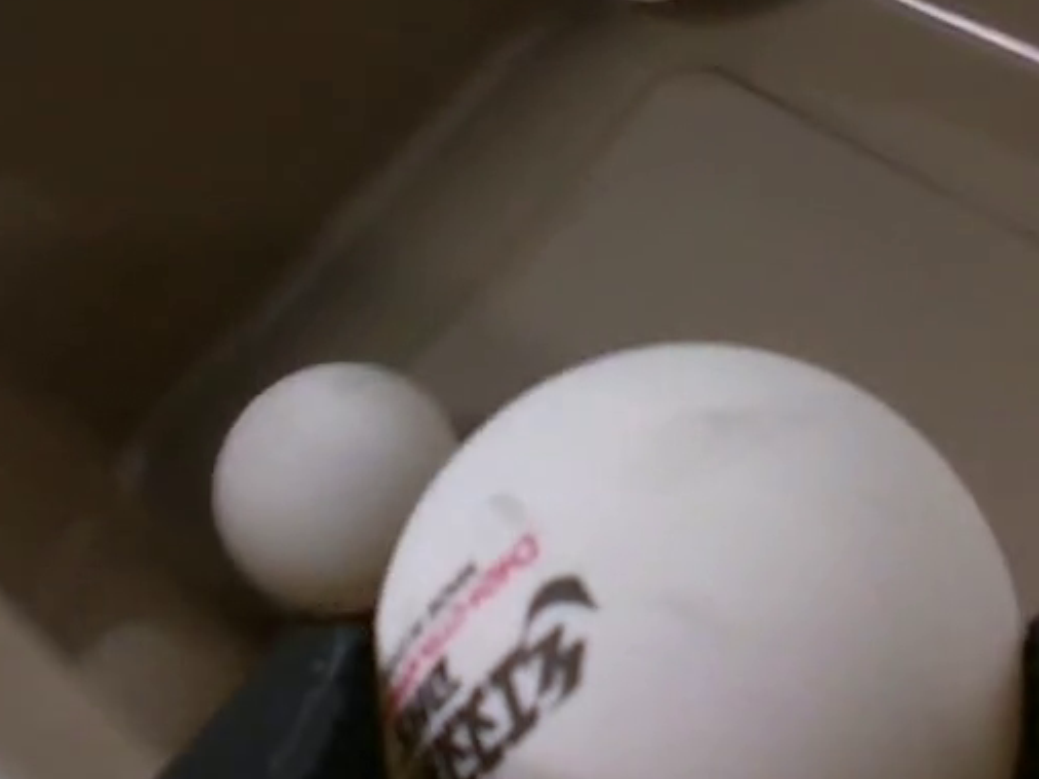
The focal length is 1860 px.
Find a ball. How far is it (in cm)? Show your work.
Position in the image: (701, 619)
Edges: (385, 664), (1017, 664)
Span in pixels = 1017 − 385 = 632 px
True span ≈ 3.6 cm
Depth = focal length × true span / span in pixels = 1860 × 3.6 / 632 = 10.6 cm
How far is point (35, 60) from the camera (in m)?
0.30
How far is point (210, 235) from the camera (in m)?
0.34
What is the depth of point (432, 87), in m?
0.38
